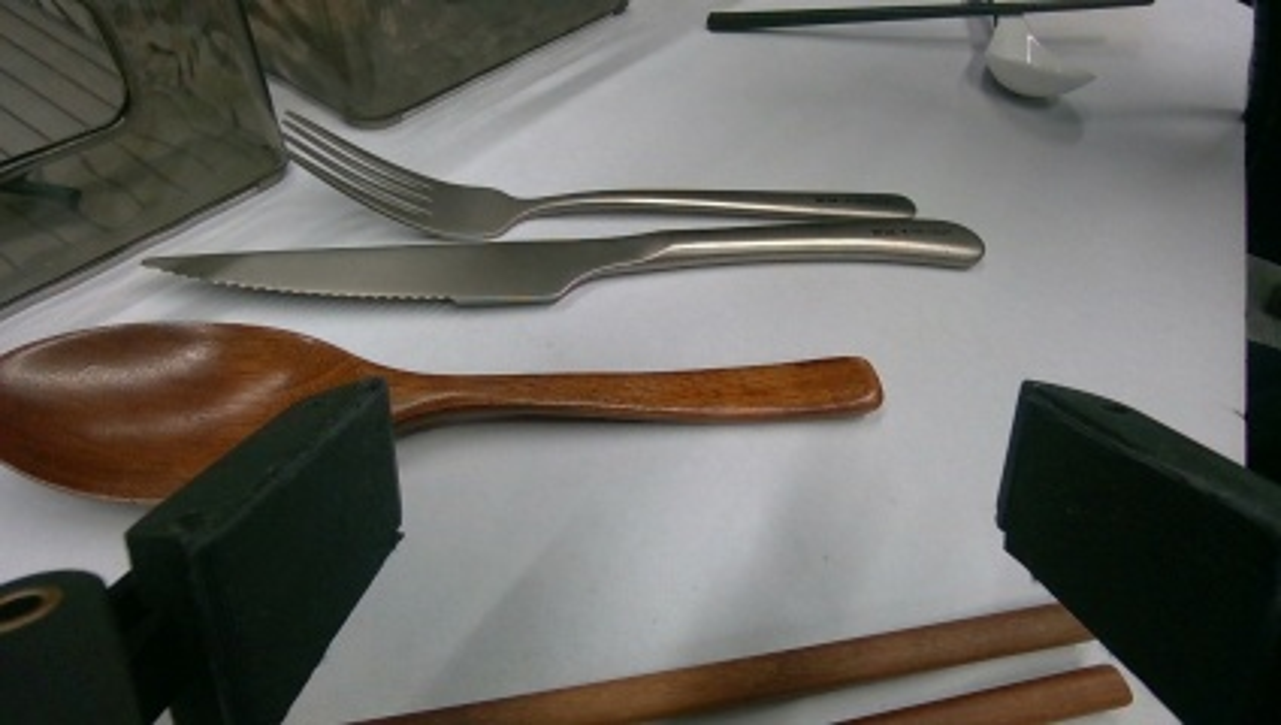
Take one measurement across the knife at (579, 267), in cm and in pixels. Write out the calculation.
Actual size: about 21.1 cm
Edge pixels: (232, 285), (983, 247)
Size in pixels = sqrt((983 - 232)^2 + (285 - 247)^2) = 752 px
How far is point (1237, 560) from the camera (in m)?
0.06
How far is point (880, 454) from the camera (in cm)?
15.4
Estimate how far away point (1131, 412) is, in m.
0.08
